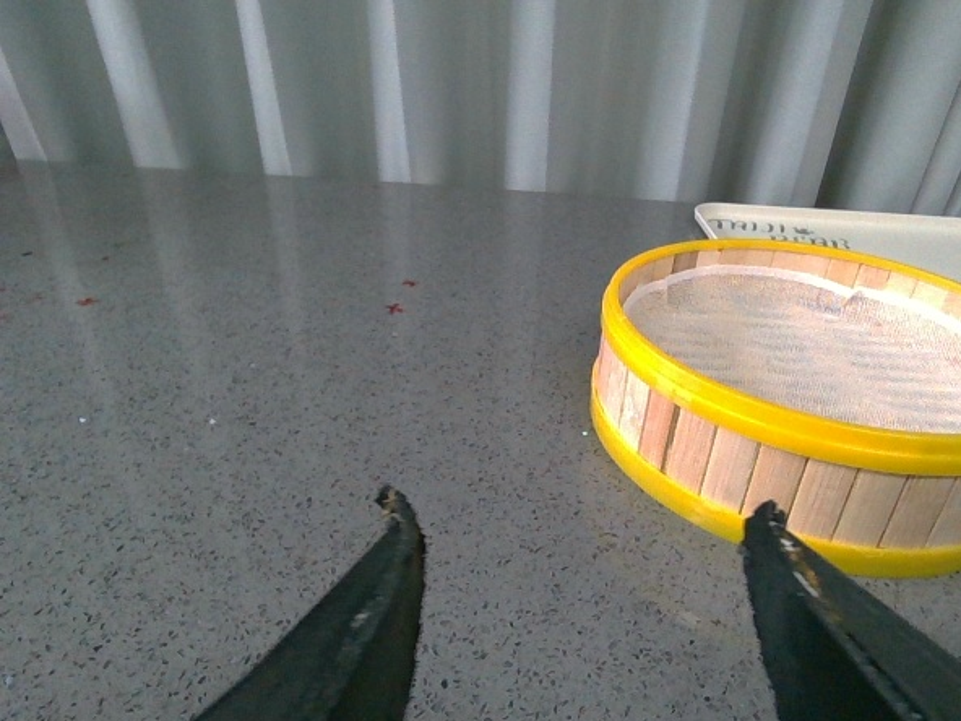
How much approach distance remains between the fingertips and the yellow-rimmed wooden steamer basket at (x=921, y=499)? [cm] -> That'd be 11.5 cm.
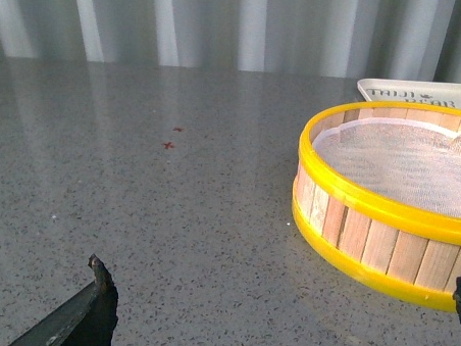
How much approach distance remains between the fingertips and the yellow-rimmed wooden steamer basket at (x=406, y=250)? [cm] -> That'd be 12.7 cm.
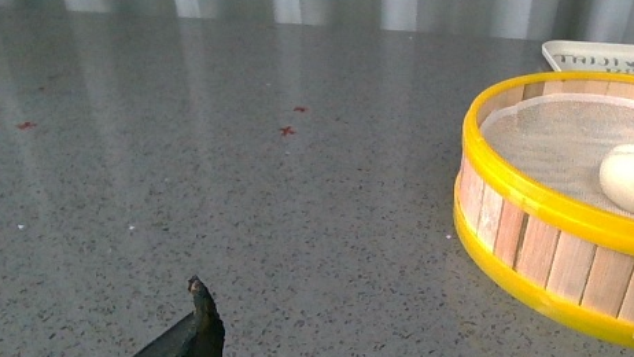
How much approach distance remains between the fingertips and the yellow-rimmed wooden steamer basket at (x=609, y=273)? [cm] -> That'd be 12.6 cm.
